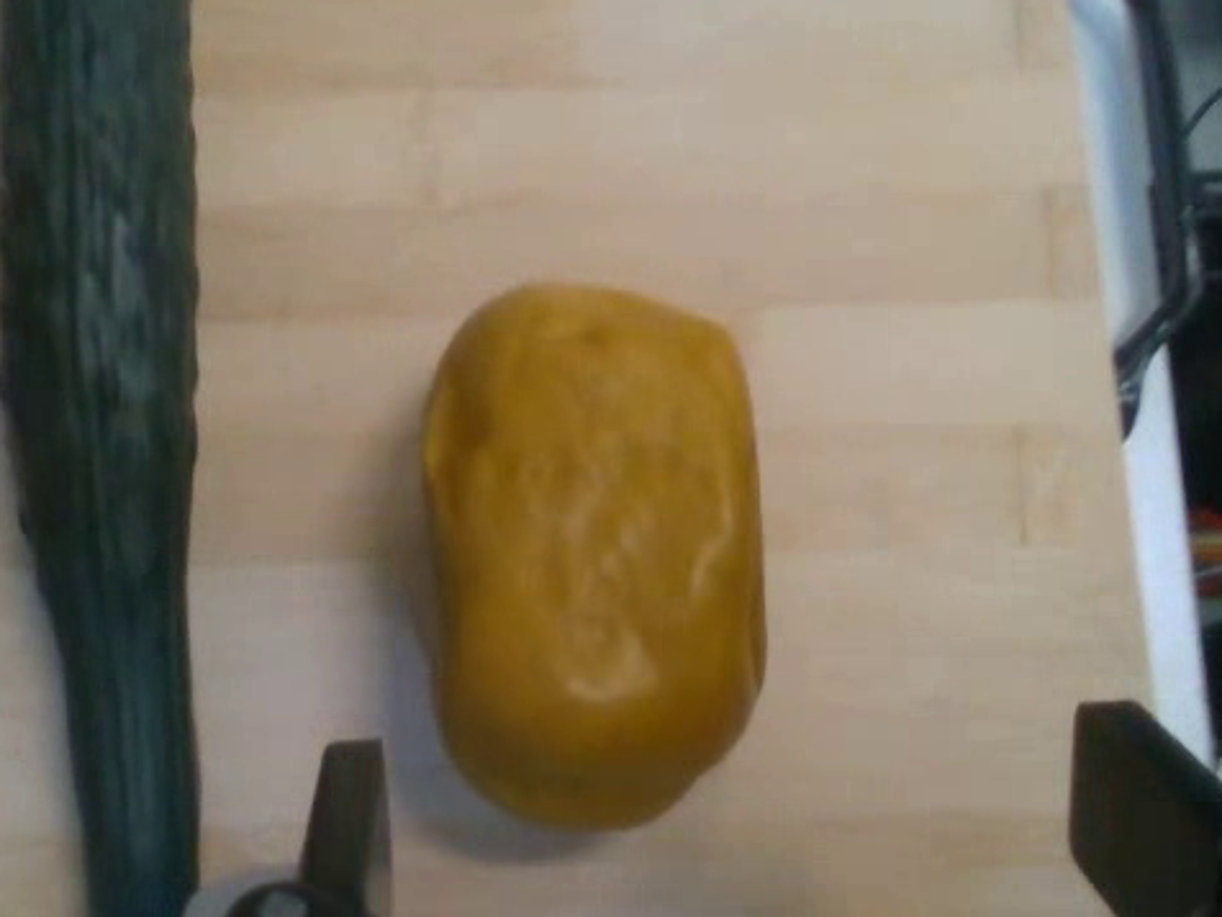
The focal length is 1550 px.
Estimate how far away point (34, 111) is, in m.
0.27
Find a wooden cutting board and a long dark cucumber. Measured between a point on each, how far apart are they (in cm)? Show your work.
Wooden cutting board: pixel (781, 114), depth ≈ 30.6 cm
Long dark cucumber: pixel (96, 147), depth ≈ 26.9 cm
Gap across the image ≈ 12.7 cm
Depth gap = 30.6 - 26.9 = 3.7 cm
Total distance = √(gap across the image² + depth gap²) = √(12.7² + 3.7²) = 13.2 cm
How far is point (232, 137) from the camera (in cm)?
30.5
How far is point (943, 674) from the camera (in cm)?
28.3
